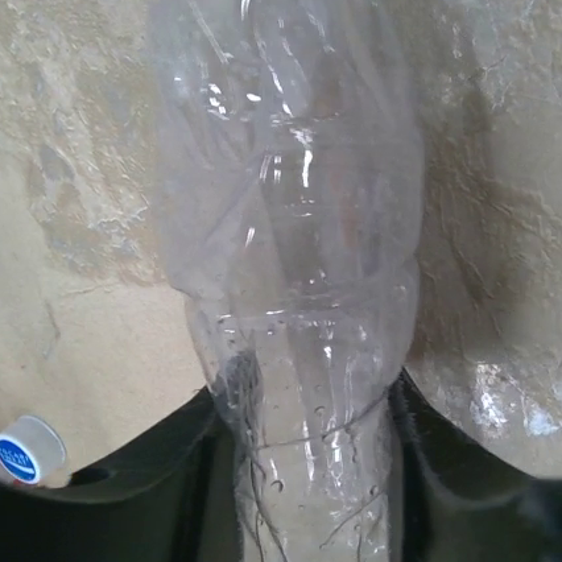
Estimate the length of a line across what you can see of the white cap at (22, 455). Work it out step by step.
Actual size ≈ 3.0 cm
Opposite edges: (5, 469), (53, 431)
Apparent size = √((53 - 5)² + (469 - 431)²) = 61 px
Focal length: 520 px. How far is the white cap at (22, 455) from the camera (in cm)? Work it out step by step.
Depth = focal length · actual size / apparent size = 520 · 3.0 / 61 = 25.6 cm
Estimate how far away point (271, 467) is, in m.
0.126
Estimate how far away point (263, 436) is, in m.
0.125
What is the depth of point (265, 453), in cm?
12.6
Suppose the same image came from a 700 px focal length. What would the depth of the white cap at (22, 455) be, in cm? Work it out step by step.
Depth = focal length · actual size / apparent size = 700 · 3.0 / 61 = 34.4 cm
